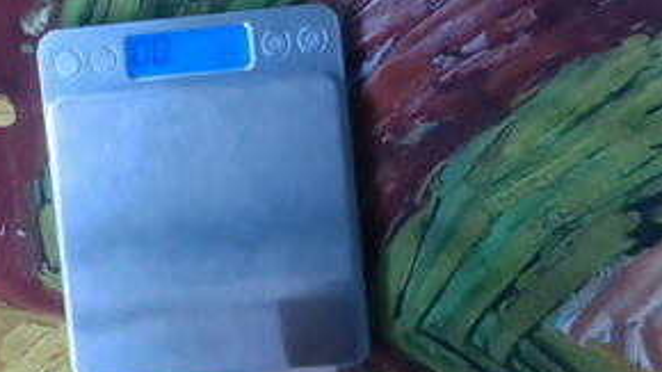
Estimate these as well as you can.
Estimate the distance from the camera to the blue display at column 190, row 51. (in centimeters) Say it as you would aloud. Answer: thirty-four centimetres
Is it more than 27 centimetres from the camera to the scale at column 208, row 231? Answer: yep
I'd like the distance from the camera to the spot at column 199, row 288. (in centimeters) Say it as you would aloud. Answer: thirty-four centimetres
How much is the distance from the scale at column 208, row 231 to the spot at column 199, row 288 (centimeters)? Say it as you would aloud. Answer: two centimetres
